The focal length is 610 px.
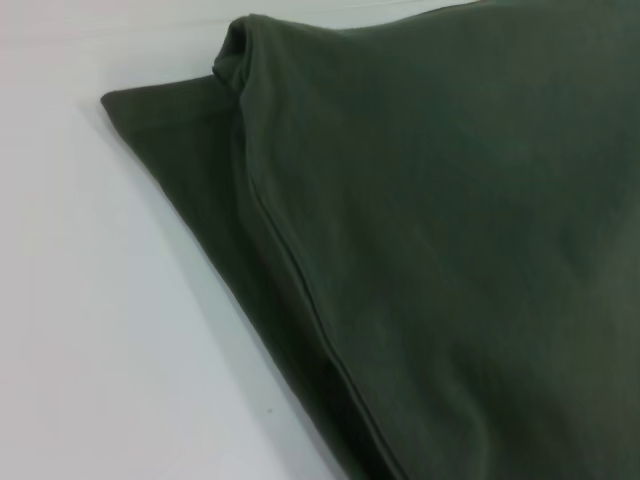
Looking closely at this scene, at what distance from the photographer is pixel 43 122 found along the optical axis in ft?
0.786

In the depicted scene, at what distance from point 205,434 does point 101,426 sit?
0.031 m

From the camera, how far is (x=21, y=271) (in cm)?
20.7

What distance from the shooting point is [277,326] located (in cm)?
21.7

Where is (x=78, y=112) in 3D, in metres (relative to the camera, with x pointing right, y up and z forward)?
(-0.094, 0.052, 0.246)

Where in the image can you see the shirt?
(430, 249)

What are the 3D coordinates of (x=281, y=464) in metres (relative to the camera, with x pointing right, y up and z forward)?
(-0.010, -0.070, 0.193)

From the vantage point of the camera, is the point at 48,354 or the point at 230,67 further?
the point at 230,67

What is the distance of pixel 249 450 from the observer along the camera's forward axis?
194mm

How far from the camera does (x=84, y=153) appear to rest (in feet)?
0.776

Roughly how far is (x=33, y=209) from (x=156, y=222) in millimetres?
42

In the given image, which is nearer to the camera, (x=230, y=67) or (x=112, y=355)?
(x=112, y=355)

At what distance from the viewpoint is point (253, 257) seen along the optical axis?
0.746ft

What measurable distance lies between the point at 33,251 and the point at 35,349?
1.42 inches

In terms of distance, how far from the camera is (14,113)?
239 mm

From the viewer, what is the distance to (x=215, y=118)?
25.8 cm

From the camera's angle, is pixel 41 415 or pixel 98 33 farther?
pixel 98 33

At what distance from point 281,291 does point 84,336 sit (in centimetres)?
6.8
